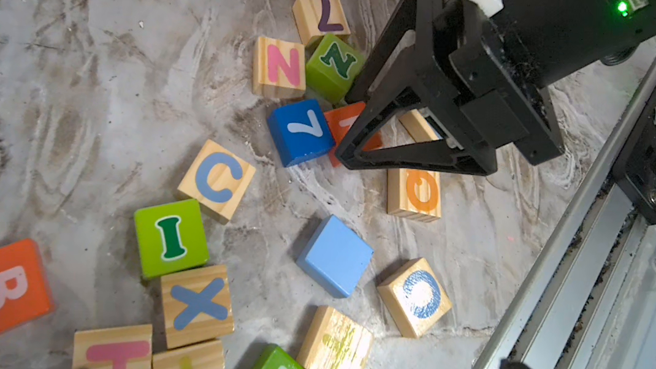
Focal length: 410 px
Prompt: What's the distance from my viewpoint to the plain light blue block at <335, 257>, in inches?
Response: ~8.5 in.

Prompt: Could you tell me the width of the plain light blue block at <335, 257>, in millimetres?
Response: ~33 mm.

